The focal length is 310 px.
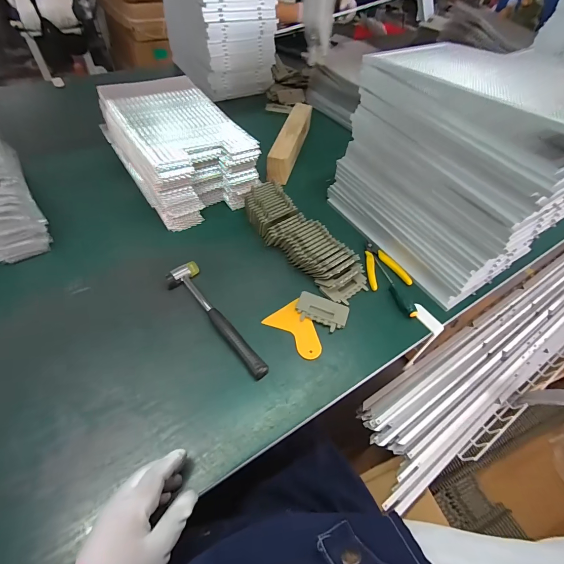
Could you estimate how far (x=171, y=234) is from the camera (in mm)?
620

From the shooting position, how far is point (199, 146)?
58.4 centimetres

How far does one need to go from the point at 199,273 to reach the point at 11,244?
314 mm

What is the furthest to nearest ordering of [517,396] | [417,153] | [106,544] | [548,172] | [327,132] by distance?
[327,132] > [517,396] > [417,153] > [548,172] > [106,544]

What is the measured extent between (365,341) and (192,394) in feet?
0.911

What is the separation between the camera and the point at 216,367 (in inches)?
18.49

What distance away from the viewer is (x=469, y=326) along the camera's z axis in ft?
2.342

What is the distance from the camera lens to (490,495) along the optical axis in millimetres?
729

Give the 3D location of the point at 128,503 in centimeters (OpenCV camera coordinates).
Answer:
(-14.7, 21.2, 30.1)

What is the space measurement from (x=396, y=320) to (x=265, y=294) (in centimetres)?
23.3

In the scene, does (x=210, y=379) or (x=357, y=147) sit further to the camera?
(x=357, y=147)

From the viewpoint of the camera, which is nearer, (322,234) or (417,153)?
(417,153)

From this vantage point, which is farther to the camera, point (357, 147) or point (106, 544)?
point (357, 147)

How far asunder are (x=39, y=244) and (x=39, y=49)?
214.9 cm

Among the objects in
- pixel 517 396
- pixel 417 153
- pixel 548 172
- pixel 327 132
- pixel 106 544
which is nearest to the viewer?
pixel 106 544

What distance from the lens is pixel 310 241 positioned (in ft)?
1.883

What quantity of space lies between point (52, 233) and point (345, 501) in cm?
67.9

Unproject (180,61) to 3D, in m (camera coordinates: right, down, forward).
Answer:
(-0.329, -0.720, 1.024)

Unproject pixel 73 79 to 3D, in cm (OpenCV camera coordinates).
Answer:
(-66.1, -64.1, 99.6)

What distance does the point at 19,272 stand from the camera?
0.541m

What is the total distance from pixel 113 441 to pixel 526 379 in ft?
2.594

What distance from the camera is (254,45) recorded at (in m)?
0.887

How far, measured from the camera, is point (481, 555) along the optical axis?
0.194 m
